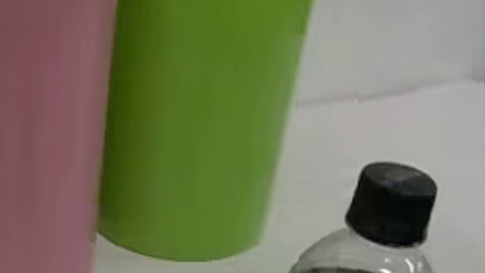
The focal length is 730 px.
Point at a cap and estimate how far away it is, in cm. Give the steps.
Position in the image: (393, 200)
Endpoints: (354, 191), (431, 217)
Size in the image = √((431 - 354)² + (217 - 191)²) = 81 px
Actual size ≈ 3.0 cm
Depth = focal length × actual size / size in the image = 730 × 3.0 / 81 = 27.0 cm
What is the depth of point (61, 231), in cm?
44.2
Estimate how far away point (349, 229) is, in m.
0.29
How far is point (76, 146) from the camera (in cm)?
42.2
